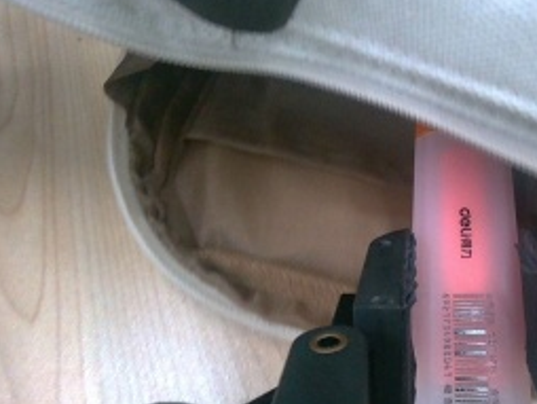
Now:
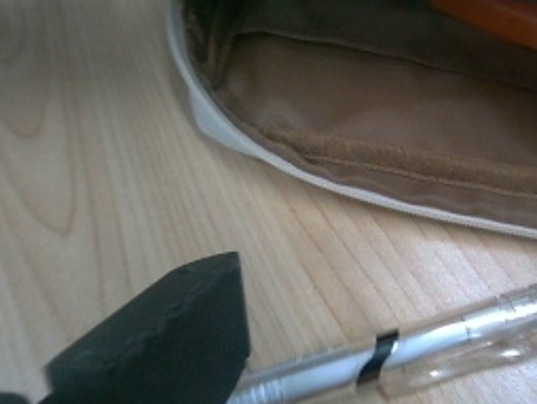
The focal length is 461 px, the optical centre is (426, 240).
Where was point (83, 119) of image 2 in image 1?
[59, 197]
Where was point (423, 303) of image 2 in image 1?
out of view
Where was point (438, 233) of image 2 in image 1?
hidden
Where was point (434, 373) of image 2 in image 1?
out of view
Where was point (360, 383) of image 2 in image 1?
out of view
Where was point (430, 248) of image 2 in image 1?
hidden
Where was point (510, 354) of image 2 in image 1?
out of view
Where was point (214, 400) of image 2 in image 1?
on the gripper
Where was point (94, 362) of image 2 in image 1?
on the gripper
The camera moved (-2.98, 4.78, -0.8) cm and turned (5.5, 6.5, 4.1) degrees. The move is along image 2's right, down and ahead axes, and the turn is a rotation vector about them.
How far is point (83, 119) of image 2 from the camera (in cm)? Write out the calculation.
In image 1: (59, 197)
Lens distortion: small
With the camera's turn undone = (59, 197) rotated by (-5.5, -6.5, -4.1) degrees = (-35, 270)
Parallax in y = 270 − 119 = 151 px
Pixels from centre = 270 − 240 = 30 px
Depth = (focal length × move down − pixels from centre × move ahead) ÷ parallax = (461 × 4.78 − 30 × (-0.8)) ÷ 151 = (2203.58 − (-24)) ÷ 151 = 2227.58 ÷ 151 = 14.8 cm
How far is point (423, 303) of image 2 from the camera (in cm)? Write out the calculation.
In image 1: out of view, so can't triangulate
Depth ≈ 12.1 cm
